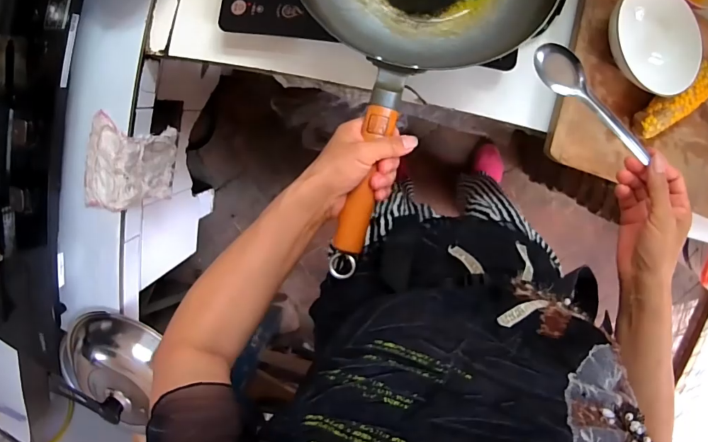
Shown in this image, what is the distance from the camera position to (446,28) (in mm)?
489

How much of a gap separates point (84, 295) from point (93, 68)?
0.430 m

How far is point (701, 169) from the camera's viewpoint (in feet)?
1.743

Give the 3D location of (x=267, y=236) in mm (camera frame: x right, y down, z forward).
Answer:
(-78, 15, 393)

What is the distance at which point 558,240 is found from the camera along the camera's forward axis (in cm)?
133.6

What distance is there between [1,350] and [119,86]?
2.736 ft

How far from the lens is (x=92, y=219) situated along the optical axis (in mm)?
674

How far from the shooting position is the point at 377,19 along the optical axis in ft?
1.618

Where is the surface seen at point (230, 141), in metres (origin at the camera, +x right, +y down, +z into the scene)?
(-0.409, -0.260, 1.387)

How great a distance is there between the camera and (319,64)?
0.608 meters

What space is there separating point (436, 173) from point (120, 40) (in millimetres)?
1006

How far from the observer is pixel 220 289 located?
37.5 centimetres

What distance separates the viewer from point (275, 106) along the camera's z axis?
1298 millimetres

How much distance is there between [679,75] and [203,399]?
26.07 inches

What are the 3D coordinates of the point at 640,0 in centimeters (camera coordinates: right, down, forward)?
(38.2, -28.3, 43.0)

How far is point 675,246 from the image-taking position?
305 mm
